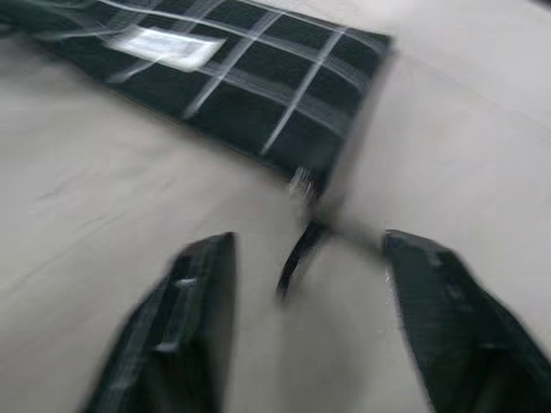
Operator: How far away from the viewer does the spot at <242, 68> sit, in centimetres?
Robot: 16.8 centimetres
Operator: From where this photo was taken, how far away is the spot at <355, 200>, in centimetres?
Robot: 14.5 centimetres
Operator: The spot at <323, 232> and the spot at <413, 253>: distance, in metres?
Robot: 0.052 metres
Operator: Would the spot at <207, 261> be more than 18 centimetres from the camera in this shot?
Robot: no
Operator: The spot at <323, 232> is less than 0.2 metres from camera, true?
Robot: yes
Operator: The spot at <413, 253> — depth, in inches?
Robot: 3.3 inches
